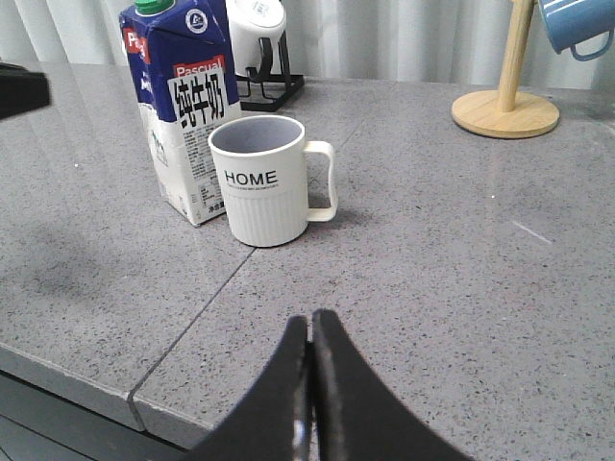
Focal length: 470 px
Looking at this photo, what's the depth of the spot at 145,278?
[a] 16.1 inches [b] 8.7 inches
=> [a] 16.1 inches
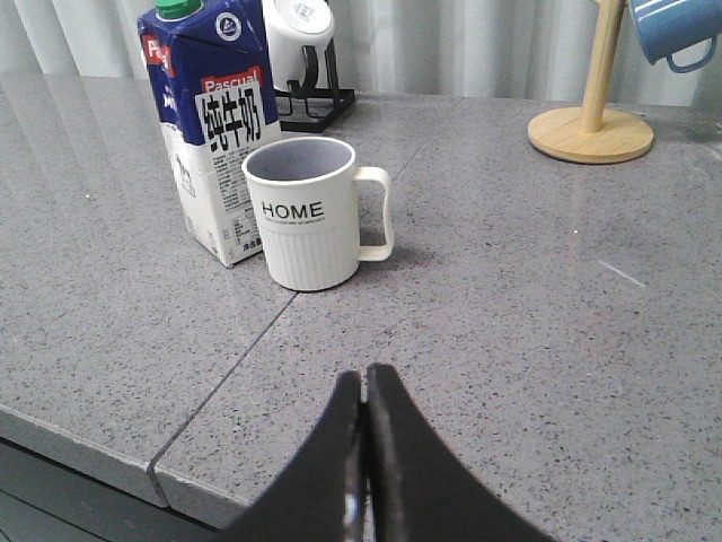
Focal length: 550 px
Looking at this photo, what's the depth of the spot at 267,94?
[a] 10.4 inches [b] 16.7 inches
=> [b] 16.7 inches
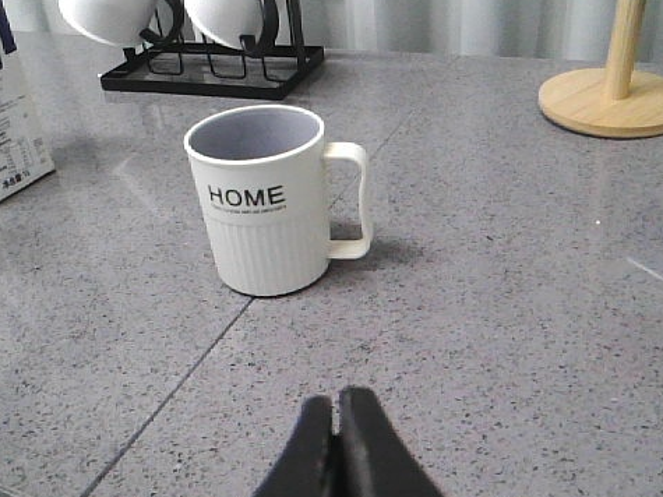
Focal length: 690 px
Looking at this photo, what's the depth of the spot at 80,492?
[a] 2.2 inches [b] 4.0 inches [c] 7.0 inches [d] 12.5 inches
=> [d] 12.5 inches
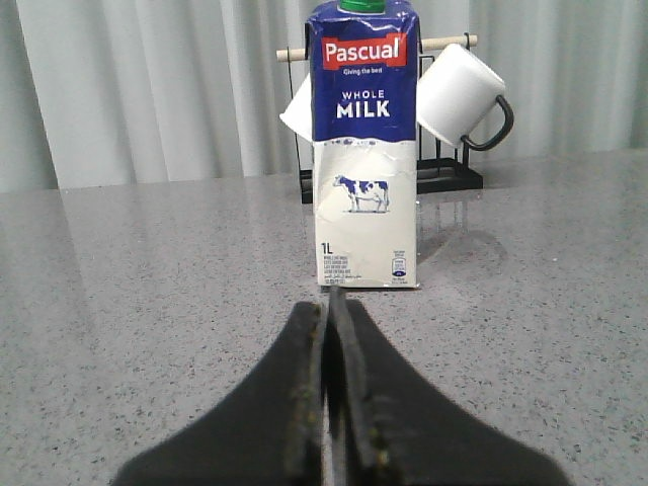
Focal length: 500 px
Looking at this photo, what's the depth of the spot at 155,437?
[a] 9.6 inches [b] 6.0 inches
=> [a] 9.6 inches
